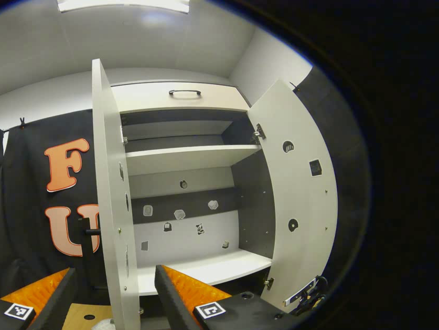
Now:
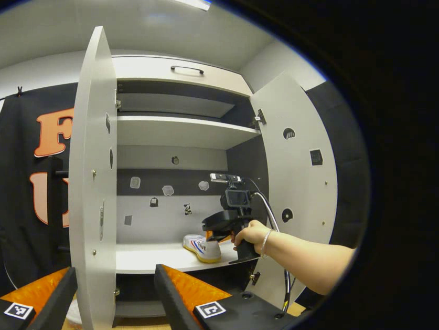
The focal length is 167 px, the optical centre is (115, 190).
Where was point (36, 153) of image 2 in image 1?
[48, 188]
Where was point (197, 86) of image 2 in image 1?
[197, 110]
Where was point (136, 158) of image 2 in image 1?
[147, 187]
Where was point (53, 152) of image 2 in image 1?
[65, 186]
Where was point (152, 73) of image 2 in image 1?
[153, 102]
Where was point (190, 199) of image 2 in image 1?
[201, 219]
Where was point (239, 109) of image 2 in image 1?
[238, 123]
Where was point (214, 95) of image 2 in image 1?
[213, 115]
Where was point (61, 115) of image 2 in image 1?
[68, 147]
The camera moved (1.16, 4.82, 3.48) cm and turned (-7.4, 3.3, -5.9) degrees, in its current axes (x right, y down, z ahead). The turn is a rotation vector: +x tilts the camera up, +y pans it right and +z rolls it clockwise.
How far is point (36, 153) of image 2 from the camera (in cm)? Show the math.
Match in image 1: (48, 188)
Lens distortion: too large to triangulate
Depth ≈ 77.6 cm
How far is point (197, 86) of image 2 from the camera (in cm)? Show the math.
Match in image 1: (197, 110)
Lens distortion: too large to triangulate
Depth ≈ 40.4 cm
